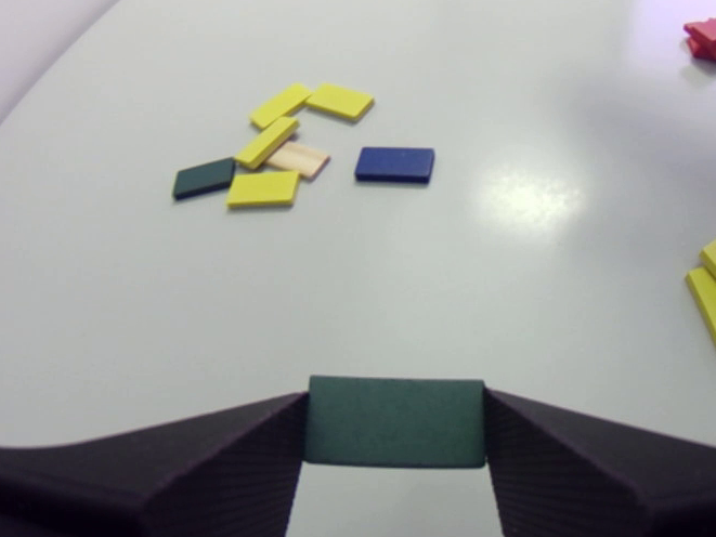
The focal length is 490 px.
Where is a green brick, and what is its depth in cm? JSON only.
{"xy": [386, 422], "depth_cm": 13.8}
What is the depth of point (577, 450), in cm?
7.2
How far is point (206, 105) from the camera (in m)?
0.340
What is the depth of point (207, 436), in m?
0.083
